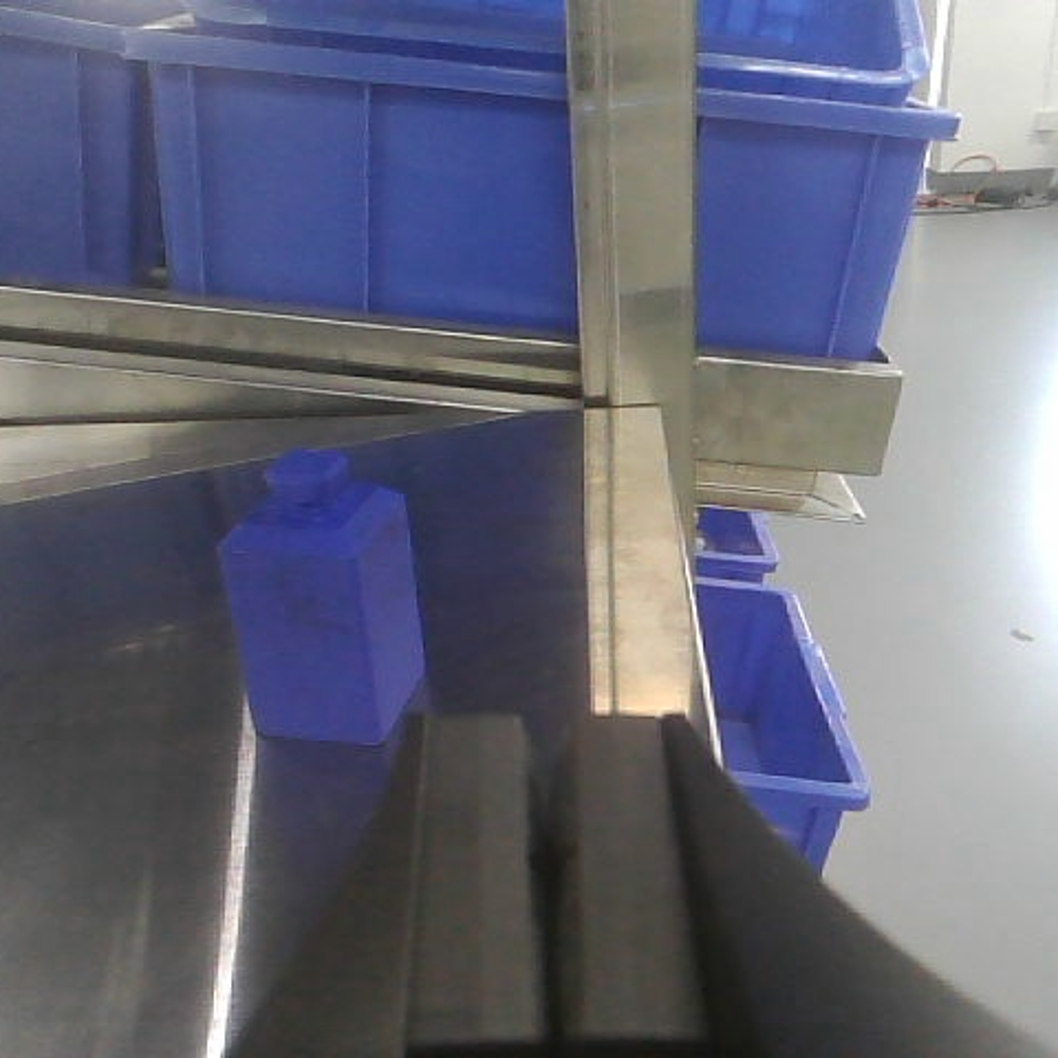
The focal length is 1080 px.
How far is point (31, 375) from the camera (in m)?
0.613
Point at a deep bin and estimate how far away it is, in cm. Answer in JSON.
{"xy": [340, 177], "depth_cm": 62.7}
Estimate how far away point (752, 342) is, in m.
0.658
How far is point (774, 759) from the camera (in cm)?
114.6
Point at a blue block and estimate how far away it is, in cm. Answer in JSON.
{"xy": [320, 578], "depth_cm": 31.7}
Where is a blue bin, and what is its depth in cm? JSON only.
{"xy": [792, 754], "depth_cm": 110.0}
